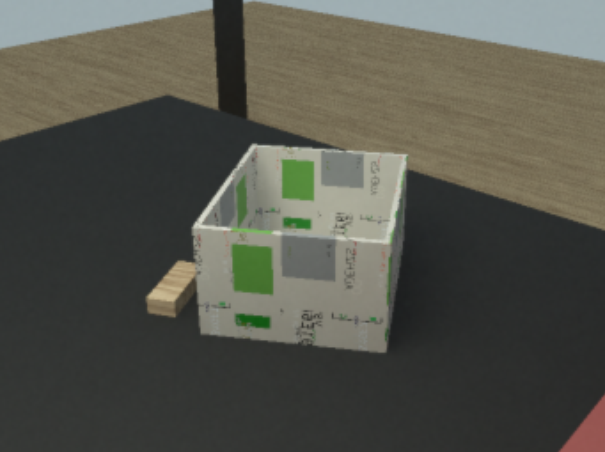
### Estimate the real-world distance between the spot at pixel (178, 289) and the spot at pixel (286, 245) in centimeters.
20.4

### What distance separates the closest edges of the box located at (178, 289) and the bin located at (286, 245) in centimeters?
3.5

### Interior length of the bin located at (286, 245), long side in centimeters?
26.3

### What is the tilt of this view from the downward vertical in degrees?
63

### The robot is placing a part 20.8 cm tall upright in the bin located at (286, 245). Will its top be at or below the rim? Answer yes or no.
No

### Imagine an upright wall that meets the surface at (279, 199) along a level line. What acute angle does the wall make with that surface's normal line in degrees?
90

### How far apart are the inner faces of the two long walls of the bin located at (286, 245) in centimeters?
22.0

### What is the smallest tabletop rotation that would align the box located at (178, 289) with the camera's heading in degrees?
16

